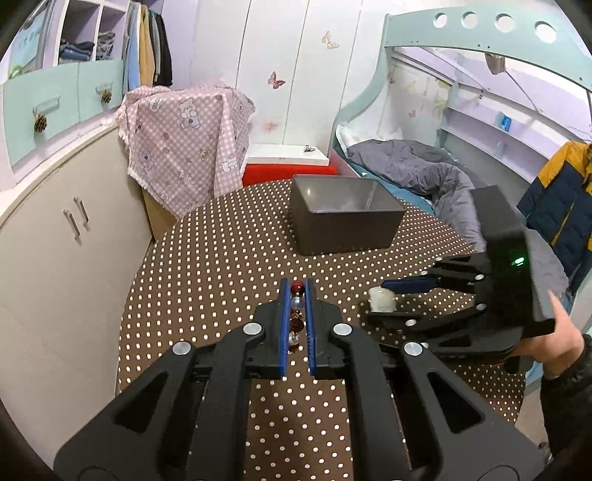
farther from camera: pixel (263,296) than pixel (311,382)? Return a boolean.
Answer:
true
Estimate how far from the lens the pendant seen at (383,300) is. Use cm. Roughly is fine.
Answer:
Estimated at 22 centimetres.
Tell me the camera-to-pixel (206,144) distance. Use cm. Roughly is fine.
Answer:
Roughly 85 centimetres.
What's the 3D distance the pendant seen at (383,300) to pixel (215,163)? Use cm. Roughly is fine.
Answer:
85 centimetres or so.
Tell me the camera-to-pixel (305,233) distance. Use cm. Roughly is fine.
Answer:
It's about 27 centimetres away.
